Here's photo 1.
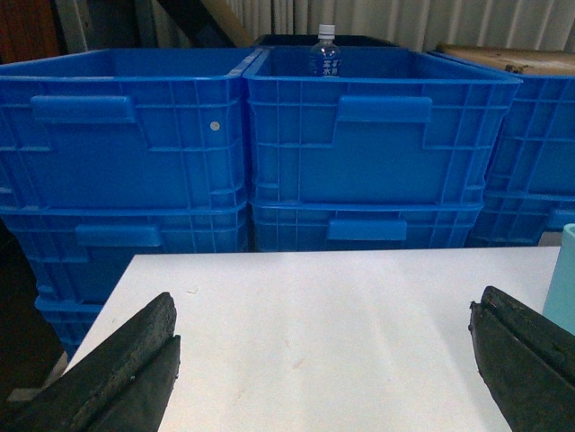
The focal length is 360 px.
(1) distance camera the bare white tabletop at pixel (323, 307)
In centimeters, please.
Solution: The depth of the bare white tabletop at pixel (323, 307) is 39.4 centimetres.
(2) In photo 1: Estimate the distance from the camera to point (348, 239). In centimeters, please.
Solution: The z-distance from the camera to point (348, 239) is 48.7 centimetres.
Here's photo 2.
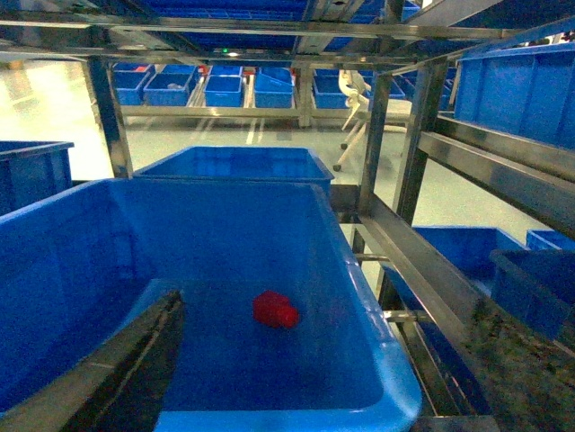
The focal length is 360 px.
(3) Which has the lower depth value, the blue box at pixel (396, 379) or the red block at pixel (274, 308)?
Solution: Looking at the blue box at pixel (396, 379) and the red block at pixel (274, 308), the camera sits closer to the blue box.
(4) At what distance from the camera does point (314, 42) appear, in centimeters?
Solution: The distance from the camera to point (314, 42) is 48.8 centimetres.
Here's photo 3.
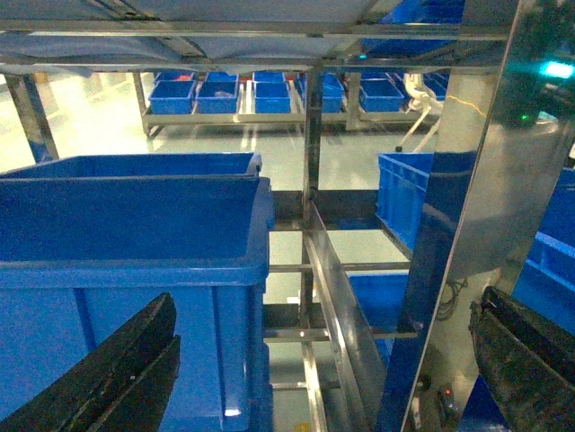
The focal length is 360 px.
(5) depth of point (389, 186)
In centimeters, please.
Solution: The picture puts point (389, 186) at a depth of 86.1 centimetres.
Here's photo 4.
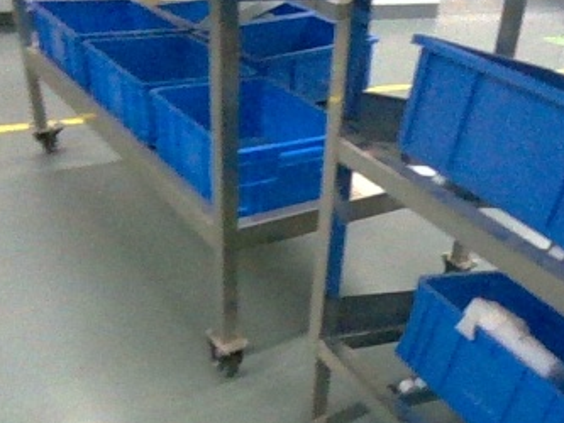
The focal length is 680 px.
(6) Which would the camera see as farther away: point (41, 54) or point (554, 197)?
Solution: Between point (41, 54) and point (554, 197), the object deeper in the scene is point (41, 54).
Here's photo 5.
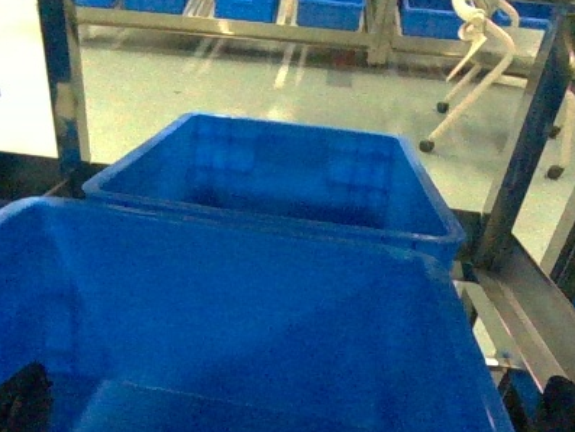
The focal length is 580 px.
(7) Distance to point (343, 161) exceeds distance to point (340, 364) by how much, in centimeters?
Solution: With point (340, 364) set to zero depth, point (343, 161) sits at 41.1 centimetres.
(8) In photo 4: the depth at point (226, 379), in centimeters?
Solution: The estimated depth of point (226, 379) from the camera is 159.1 centimetres.
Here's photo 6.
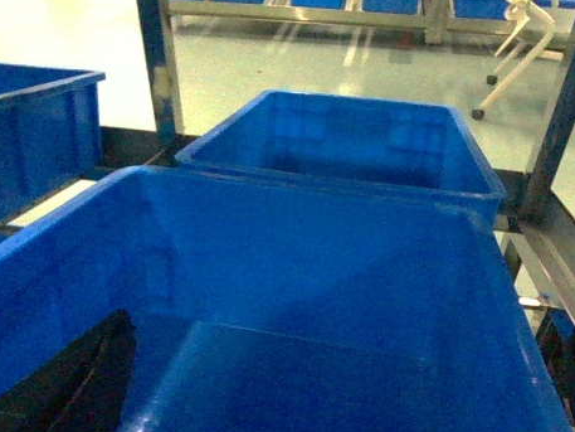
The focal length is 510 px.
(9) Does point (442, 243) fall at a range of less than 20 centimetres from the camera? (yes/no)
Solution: No
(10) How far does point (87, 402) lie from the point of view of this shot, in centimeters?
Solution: The distance from the camera to point (87, 402) is 8.2 centimetres.
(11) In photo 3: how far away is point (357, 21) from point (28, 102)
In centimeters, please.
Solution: In the real scene, point (28, 102) and point (357, 21) are separated by 85.6 centimetres, point to point.
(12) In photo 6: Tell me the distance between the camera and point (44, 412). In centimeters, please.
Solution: The camera depth at point (44, 412) is 7.2 centimetres.
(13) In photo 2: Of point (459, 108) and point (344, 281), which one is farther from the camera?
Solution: Looking at point (344, 281) and point (459, 108), the one further back is point (459, 108).
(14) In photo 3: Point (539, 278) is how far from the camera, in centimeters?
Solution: From the lens, point (539, 278) is about 32.6 centimetres away.
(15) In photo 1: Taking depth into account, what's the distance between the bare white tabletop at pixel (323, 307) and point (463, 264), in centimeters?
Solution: The bare white tabletop at pixel (323, 307) and point (463, 264) sit about 20.0 centimetres from each other.
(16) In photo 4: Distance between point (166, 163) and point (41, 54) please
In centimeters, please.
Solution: Point (41, 54) lies at a distance from point (166, 163) of about 95.1 centimetres.
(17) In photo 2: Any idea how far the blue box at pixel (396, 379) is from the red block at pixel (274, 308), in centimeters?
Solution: A straight line from the blue box at pixel (396, 379) to the red block at pixel (274, 308) would be 31.0 centimetres long.
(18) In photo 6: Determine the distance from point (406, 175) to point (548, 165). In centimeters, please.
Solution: The real-world distance between point (406, 175) and point (548, 165) is approximately 23.2 centimetres.
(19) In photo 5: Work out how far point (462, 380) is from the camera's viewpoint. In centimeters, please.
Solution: The range from the camera to point (462, 380) is 29.2 centimetres.
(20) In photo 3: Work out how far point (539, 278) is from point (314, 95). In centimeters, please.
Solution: Point (314, 95) lies at a distance from point (539, 278) of about 64.6 centimetres.
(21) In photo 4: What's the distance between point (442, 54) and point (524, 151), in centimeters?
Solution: A string stretched from point (442, 54) to point (524, 151) would measure 20.8 centimetres.
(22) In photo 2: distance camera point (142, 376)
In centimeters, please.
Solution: Looking through the camera, point (142, 376) is about 7.7 centimetres away.
